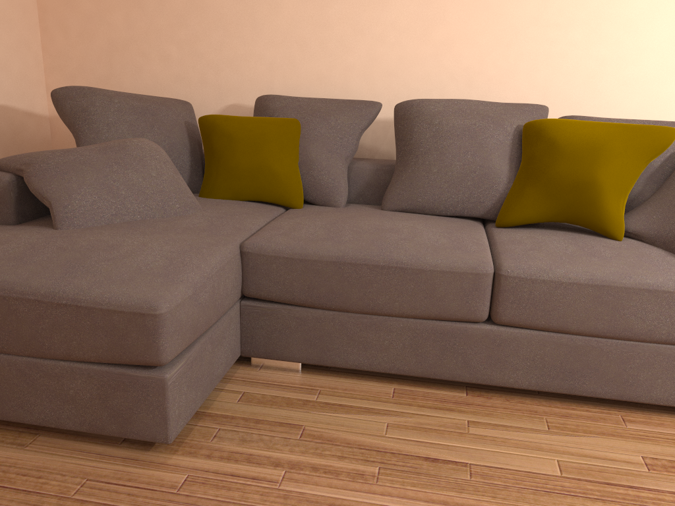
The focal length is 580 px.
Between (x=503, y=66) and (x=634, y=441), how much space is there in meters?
2.13

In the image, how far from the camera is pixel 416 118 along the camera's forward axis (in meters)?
2.94

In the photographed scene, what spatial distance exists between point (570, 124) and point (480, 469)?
1608 mm

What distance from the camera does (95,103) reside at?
2.95 meters

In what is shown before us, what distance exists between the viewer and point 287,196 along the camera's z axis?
2971 mm

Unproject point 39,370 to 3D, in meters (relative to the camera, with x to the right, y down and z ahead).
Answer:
(-0.95, 0.38, 1.87)

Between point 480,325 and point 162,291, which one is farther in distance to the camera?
point 480,325

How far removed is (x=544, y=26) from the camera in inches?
126

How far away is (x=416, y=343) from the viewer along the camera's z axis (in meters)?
2.30

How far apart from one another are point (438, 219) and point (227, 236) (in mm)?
1017

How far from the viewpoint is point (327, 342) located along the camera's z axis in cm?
237

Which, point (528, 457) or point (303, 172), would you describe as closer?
point (528, 457)

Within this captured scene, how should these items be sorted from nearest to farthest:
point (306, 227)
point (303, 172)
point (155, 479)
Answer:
point (155, 479)
point (306, 227)
point (303, 172)

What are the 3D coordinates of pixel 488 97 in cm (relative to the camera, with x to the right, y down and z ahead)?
(87, -89, 337)

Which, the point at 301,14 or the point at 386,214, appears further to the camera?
the point at 301,14

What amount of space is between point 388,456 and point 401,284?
635 mm

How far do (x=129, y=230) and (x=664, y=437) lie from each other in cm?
212

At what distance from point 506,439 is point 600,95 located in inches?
84.1

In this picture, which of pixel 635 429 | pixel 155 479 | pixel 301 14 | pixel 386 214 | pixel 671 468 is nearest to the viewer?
pixel 155 479

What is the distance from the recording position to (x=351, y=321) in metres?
2.33

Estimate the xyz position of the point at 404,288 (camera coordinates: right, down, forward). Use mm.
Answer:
(256, 135, 2235)

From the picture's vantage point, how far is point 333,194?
302 cm

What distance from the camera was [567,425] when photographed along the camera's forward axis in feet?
7.00
